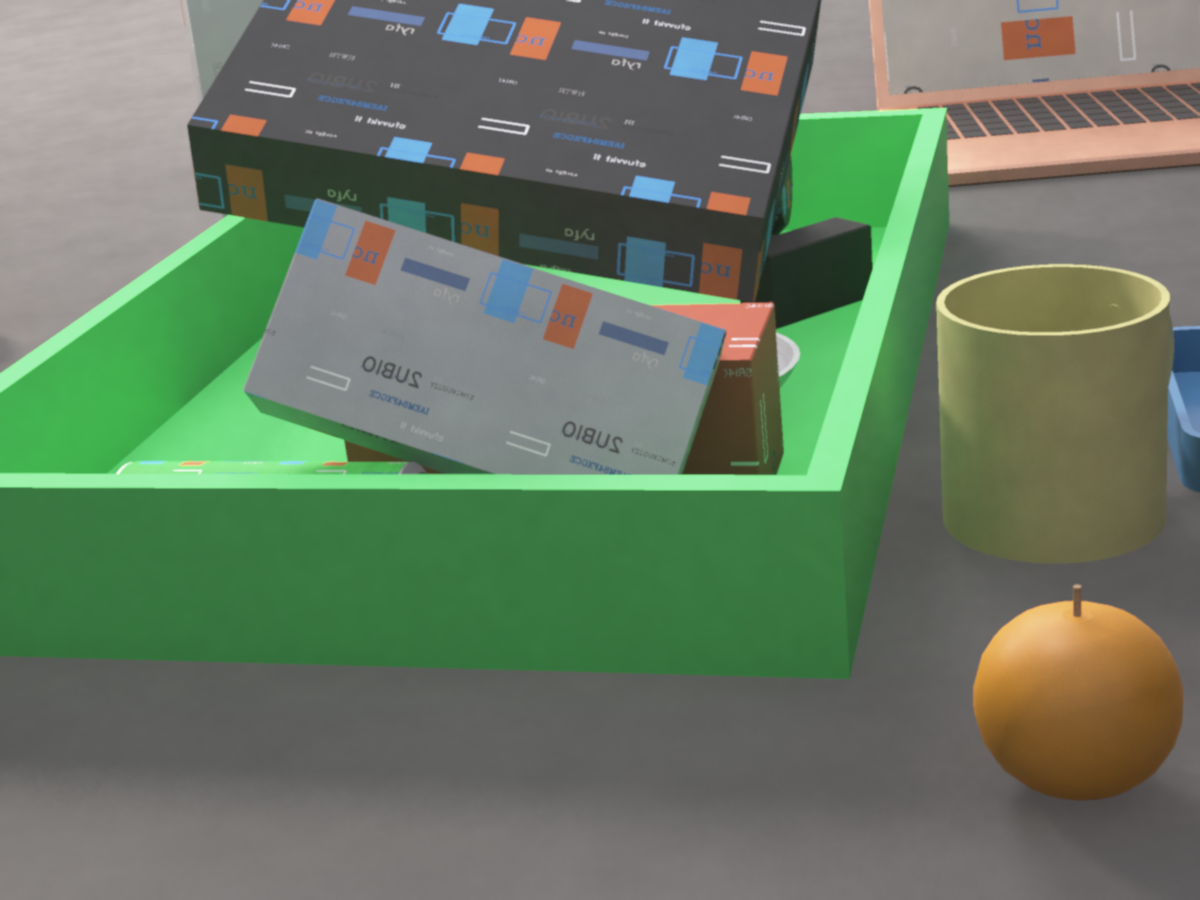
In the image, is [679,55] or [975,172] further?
[975,172]

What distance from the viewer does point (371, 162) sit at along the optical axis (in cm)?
97.4

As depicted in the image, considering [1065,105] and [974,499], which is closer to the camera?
[974,499]

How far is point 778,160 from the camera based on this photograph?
0.979 meters

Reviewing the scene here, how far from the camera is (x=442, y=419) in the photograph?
780 mm

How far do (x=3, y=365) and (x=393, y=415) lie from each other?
1.532 feet

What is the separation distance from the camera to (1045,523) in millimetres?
780

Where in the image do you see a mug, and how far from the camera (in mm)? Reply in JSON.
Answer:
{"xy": [1054, 411], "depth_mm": 762}

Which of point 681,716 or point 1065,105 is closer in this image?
point 681,716

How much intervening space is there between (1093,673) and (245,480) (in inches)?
12.91

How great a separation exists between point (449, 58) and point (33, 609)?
0.394 m

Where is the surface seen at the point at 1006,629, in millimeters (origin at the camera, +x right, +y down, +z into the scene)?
(130, 57, 625)

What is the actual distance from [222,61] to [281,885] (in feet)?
2.576

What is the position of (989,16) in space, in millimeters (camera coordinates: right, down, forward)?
(303, -337, 1523)

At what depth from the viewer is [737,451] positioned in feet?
2.737

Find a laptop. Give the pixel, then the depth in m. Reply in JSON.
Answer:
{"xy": [1046, 83], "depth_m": 1.521}

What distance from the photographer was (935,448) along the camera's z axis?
90.9cm

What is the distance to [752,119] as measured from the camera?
1.001 meters

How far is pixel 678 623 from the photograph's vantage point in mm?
720
